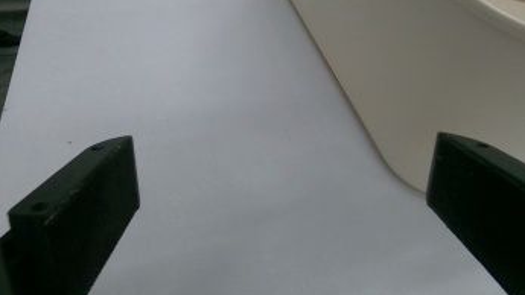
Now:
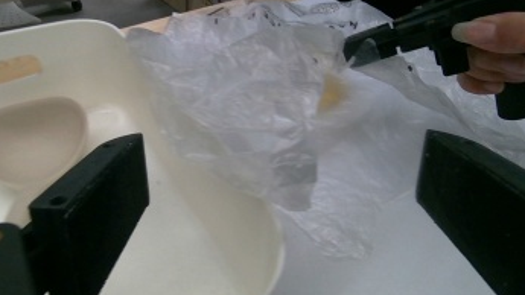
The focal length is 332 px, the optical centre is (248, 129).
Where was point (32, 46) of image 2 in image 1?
out of view
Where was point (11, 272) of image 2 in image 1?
on the gripper
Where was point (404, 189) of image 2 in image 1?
out of view
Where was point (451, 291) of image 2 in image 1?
out of view
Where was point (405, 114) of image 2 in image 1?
out of view
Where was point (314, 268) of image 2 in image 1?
out of view
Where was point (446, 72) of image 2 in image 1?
out of view
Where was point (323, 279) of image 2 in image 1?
out of view
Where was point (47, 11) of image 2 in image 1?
out of view
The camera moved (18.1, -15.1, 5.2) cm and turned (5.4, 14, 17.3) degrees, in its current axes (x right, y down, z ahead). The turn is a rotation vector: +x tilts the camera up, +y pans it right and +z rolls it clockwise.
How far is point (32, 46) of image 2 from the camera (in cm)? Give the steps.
Match in image 1: out of view, so can't triangulate
Depth: about 27.1 cm
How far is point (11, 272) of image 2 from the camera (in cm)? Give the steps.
Match in image 1: it moves with the camera, so can't triangulate
Depth: about 4.9 cm
